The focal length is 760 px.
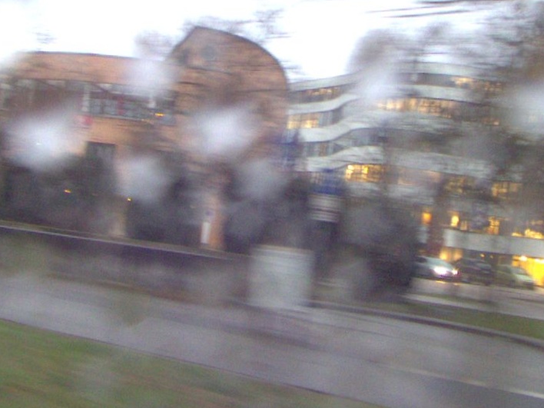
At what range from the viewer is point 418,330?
13.5 meters

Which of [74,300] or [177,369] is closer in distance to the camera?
[177,369]

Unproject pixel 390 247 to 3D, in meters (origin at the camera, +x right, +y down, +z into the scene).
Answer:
(2.68, 0.97, 17.38)

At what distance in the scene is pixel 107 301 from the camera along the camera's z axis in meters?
12.4

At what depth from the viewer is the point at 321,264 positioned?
67.6ft

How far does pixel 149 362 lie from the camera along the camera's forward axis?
300 inches

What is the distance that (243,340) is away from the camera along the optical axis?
10118mm

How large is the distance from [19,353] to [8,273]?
831cm

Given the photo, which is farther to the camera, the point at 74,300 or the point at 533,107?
the point at 74,300

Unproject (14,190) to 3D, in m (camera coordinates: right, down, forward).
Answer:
(-8.77, -0.45, 25.50)

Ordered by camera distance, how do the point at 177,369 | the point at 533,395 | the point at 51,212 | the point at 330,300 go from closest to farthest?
the point at 177,369
the point at 533,395
the point at 330,300
the point at 51,212

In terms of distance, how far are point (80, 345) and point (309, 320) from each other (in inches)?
233

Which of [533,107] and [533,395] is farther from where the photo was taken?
[533,395]

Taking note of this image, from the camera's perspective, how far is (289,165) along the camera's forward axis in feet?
35.7

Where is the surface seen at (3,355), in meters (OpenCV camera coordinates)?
(-2.58, 1.40, 7.08)

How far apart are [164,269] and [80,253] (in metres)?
2.09

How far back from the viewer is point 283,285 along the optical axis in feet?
35.1

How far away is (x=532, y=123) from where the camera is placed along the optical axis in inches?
211

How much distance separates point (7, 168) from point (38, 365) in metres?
20.5

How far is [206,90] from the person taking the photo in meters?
21.0

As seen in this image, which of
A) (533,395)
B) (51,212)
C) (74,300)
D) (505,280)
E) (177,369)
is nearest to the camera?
(505,280)

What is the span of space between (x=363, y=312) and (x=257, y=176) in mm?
7174

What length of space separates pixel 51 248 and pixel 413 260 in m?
8.16
